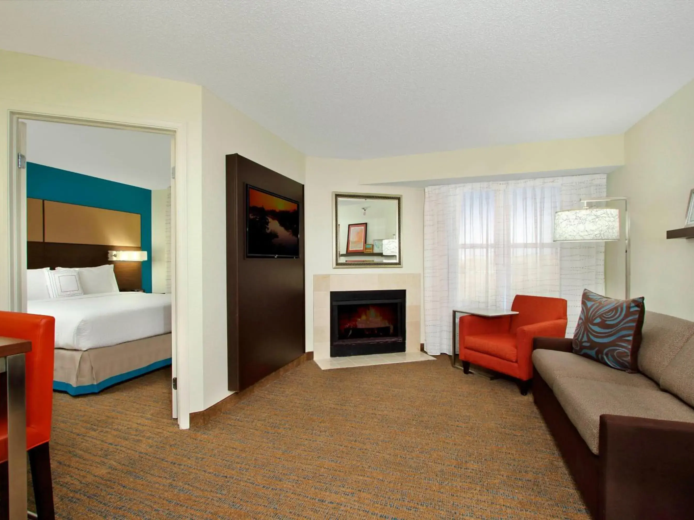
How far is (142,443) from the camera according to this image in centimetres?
226

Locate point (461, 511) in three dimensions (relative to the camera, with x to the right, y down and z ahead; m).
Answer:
(0.54, 1.21, 1.71)

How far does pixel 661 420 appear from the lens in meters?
1.48

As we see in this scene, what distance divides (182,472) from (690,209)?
3767mm

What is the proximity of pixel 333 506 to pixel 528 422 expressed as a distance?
1708 millimetres

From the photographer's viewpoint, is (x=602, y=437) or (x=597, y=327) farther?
(x=597, y=327)

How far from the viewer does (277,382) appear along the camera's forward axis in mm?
3484

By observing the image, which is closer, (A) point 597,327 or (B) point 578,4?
(B) point 578,4

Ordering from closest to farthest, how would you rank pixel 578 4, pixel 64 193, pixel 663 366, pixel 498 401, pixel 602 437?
pixel 602 437, pixel 578 4, pixel 663 366, pixel 498 401, pixel 64 193

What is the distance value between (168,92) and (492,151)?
3.30 meters

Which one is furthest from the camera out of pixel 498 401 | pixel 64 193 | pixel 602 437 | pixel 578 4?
pixel 64 193

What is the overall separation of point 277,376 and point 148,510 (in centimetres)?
192

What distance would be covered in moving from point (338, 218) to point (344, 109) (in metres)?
1.63

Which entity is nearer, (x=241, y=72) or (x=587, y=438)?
(x=587, y=438)

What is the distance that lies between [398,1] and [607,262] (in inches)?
145

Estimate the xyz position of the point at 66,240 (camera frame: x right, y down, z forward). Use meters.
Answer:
(-4.11, -0.28, 4.95)

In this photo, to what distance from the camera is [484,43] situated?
2.11 m

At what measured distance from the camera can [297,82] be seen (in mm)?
2520

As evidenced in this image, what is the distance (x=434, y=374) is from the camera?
149 inches

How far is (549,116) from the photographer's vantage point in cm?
321

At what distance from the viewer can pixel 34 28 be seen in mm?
1859

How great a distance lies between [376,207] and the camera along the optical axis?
4.59 m

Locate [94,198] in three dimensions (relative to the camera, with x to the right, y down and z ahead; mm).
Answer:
(-4023, -974, 5390)
